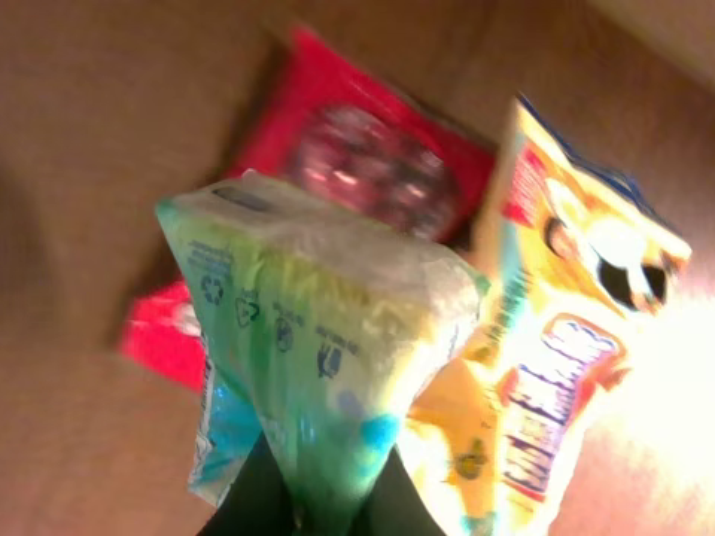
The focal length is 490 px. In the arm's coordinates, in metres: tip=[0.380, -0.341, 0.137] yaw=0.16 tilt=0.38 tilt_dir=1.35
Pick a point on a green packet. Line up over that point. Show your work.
Green packet: at (335, 302)
Where the gripper would land: (319, 443)
Gap right in the picture ≈ -0.001 m
Gap up in the picture ≈ 0.032 m
Picture right, in the arm's axes = (cos(yaw), sin(yaw)) = (cos(0.16), sin(0.16)) = (0.987, 0.159)
Picture up, in the arm's axes = (-sin(yaw), cos(yaw)) = (-0.159, 0.987)
Move = gap right · picture right + gap up · picture up = -0.001 · (0.987, 0.159) + 0.032 · (-0.159, 0.987) = (-0.006, 0.031) m
New position = tip + move = (0.380, -0.341) + (-0.006, 0.031) = (0.374, -0.310) m
Distance to move = √((-0.006)² + 0.031²) = 0.032 m
Lined up to begin with (within 0.02 m)? 0.032 ≥ 0.02, so no
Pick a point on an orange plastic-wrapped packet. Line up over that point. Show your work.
Orange plastic-wrapped packet: at (578, 253)
Where the gripper would land: (319, 443)
Gap right in the picture ≈ 0.125 m
Gap up in the picture ≈ 0.033 m
Picture right, in the arm's axes = (cos(yaw), sin(yaw)) = (cos(0.16), sin(0.16)) = (0.987, 0.159)
Picture up, in the arm's axes = (-sin(yaw), cos(yaw)) = (-0.159, 0.987)
Move = gap right · picture right + gap up · picture up = 0.125 · (0.987, 0.159) + 0.033 · (-0.159, 0.987) = (0.118, 0.052) m
New position = tip + move = (0.380, -0.341) + (0.118, 0.052) = (0.498, -0.289) m
Distance to move = √(0.118² + 0.052²) = 0.129 m
Lined up to begin with (within 0.02 m)? 0.129 ≥ 0.02, so no
